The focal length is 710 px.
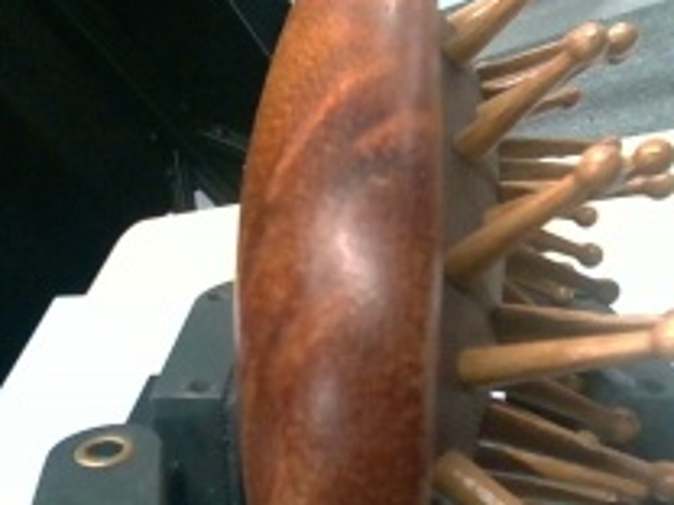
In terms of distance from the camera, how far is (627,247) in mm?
333

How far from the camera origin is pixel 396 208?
0.06m

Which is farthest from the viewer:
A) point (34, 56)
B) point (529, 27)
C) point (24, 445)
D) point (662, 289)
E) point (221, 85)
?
point (529, 27)

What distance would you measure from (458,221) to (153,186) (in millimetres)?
1491

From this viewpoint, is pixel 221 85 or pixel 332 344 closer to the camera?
pixel 332 344

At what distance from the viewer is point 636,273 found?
1.035ft

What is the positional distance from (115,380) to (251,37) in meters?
0.96

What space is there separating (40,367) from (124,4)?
985mm

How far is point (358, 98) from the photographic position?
6.5cm

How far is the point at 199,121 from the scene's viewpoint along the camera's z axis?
59.05 inches

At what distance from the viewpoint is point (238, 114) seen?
1452 mm

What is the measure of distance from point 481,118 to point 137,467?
0.172 ft

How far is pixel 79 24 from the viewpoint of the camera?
4.278 feet

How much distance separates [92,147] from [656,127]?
40.27 inches

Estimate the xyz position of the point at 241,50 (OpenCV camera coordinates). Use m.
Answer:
(-0.176, -0.371, 1.323)

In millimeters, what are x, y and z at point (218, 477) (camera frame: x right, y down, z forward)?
(-13, 26, 78)

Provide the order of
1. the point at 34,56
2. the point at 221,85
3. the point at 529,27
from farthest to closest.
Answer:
the point at 529,27
the point at 221,85
the point at 34,56

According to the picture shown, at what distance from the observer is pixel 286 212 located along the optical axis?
66 millimetres

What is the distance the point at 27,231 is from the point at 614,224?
3.904ft

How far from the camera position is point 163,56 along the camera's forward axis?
1.39 meters

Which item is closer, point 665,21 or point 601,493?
point 601,493

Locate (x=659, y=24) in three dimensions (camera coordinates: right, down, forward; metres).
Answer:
(0.586, -0.413, 1.314)

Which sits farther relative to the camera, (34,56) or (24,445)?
(34,56)
